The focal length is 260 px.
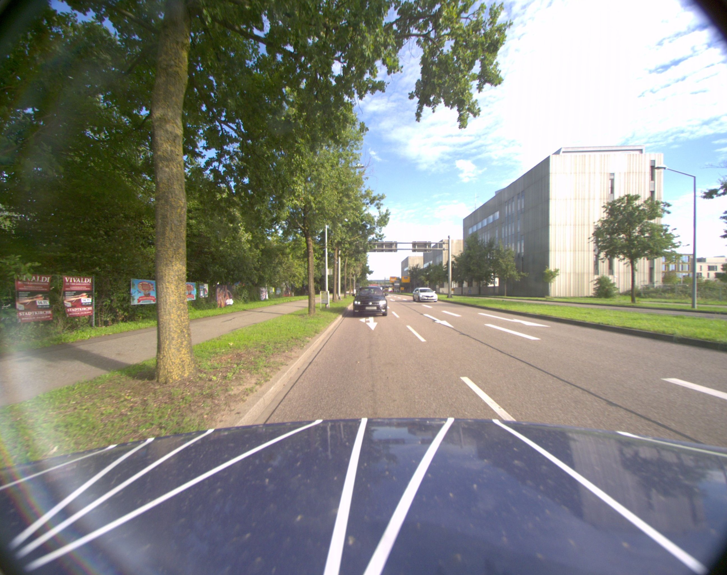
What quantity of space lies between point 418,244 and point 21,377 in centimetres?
2779

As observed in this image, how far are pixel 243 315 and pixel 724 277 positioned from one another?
226ft

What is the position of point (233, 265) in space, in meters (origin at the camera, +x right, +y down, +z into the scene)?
(-9.31, -1.56, 18.37)

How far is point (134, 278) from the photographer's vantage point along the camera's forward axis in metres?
10.3

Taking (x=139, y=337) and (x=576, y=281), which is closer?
(x=139, y=337)

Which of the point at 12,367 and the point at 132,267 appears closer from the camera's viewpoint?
the point at 12,367

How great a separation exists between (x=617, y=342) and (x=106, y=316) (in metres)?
16.3

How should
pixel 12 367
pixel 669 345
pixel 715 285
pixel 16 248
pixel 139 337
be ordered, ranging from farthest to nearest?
pixel 715 285
pixel 16 248
pixel 139 337
pixel 669 345
pixel 12 367

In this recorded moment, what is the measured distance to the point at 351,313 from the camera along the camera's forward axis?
1634 centimetres

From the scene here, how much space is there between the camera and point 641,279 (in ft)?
137

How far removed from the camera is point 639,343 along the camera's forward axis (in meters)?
7.00

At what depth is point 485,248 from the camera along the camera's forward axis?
52386mm

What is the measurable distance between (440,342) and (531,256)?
48.9 metres

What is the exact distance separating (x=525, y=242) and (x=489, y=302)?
36247mm

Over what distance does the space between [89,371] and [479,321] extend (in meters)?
12.8

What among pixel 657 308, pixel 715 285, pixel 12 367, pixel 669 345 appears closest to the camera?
pixel 12 367

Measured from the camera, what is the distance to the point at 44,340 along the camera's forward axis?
6.69 meters

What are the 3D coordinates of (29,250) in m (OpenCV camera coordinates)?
(-12.45, -1.36, 9.62)

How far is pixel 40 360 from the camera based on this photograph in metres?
5.42

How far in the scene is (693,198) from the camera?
18180 millimetres

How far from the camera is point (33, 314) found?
6.48 meters

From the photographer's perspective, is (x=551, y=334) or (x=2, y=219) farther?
(x=2, y=219)

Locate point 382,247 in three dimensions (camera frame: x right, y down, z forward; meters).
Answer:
(2.15, -4.50, 29.07)
